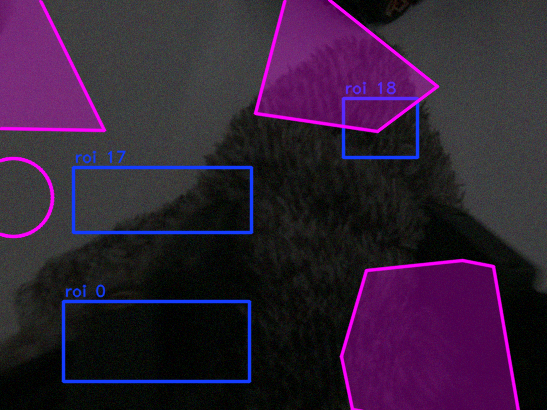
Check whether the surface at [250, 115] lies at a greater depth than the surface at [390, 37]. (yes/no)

No

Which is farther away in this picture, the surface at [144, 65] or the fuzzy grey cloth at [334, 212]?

The surface at [144, 65]

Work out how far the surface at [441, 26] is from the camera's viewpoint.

14.3 cm

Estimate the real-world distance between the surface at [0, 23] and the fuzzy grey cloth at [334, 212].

17.1 cm

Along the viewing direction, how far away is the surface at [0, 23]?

16.5 cm

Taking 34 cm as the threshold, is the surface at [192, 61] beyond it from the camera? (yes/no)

No

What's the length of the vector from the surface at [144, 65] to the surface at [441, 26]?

12.0 cm

